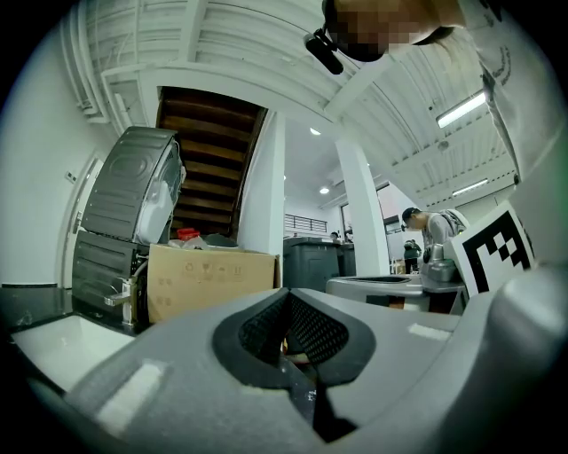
**Question:** What's the depth of the surface at (220, 270) in this frame?
A: 0.45 metres
B: 1.40 metres
C: 0.80 metres
**Answer:** A

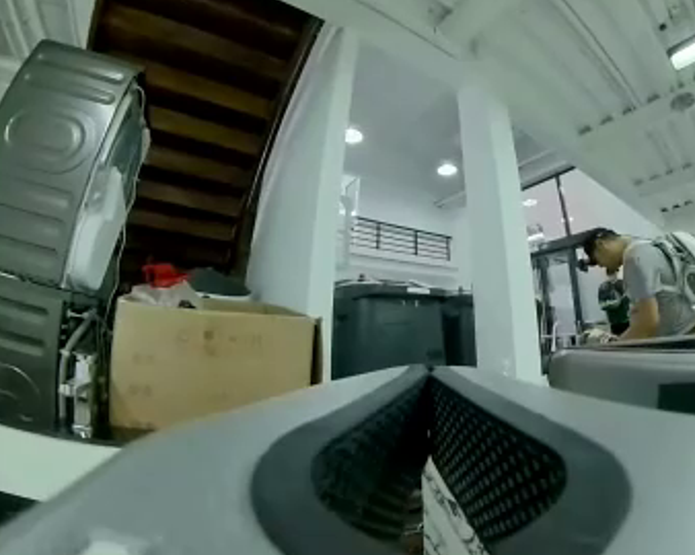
**Question:** What's the depth of the surface at (443, 40) in this frame?
A: 0.68 metres
B: 1.35 metres
**Answer:** B

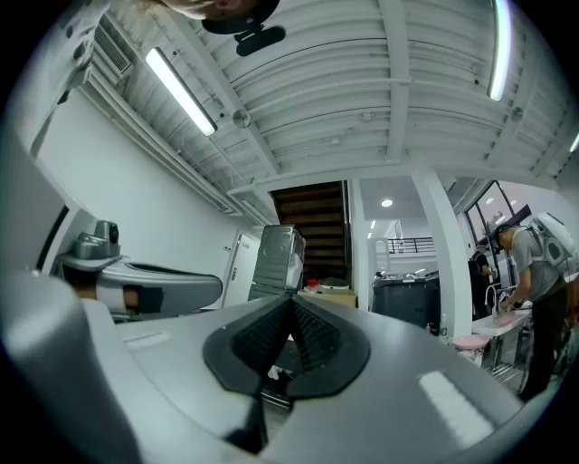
**Question:** What's the depth of the surface at (265, 189) in this frame?
A: 1.36 metres
B: 2.20 metres
**Answer:** B

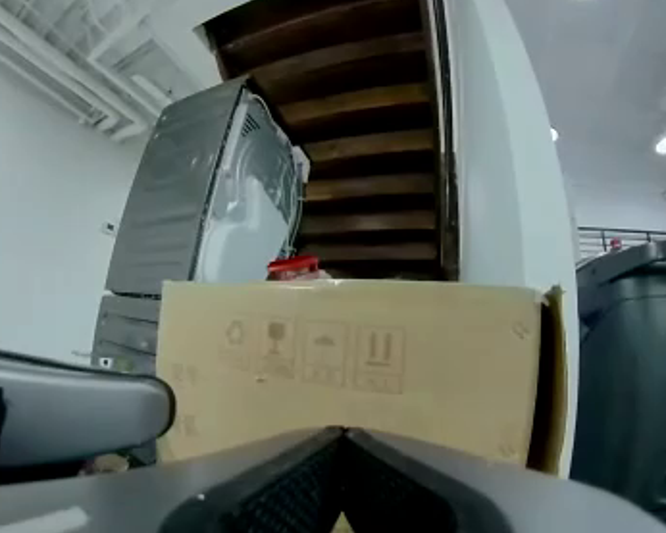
**Question:** What's the depth of the surface at (276, 397) in this frame?
A: 0.31 metres
B: 0.54 metres
C: 0.17 metres
D: 0.96 metres
**Answer:** A

